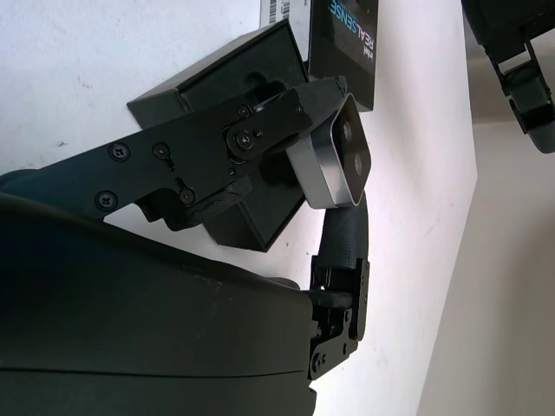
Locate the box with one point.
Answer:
[235,96]

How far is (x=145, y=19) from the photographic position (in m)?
0.16

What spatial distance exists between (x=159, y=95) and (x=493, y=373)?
2.717 feet

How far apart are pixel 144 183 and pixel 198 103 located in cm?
7.3

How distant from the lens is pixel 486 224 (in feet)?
3.11

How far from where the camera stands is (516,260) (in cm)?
83.6

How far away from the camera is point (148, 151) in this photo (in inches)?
2.91

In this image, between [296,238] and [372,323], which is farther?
[372,323]

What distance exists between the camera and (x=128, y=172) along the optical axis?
7.1 cm

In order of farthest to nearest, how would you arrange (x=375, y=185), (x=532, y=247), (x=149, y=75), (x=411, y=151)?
(x=532, y=247)
(x=411, y=151)
(x=375, y=185)
(x=149, y=75)

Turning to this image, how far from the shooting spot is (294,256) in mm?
264

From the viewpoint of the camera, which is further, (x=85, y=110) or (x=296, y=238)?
(x=296, y=238)

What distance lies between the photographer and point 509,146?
1103 millimetres

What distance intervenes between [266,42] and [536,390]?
80.5cm

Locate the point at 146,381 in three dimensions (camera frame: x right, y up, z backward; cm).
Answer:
(-2.4, -3.0, -5.8)

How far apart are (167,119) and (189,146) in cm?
7.1

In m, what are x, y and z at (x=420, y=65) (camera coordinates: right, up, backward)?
(0.199, 0.211, -0.498)

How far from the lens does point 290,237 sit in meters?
0.26
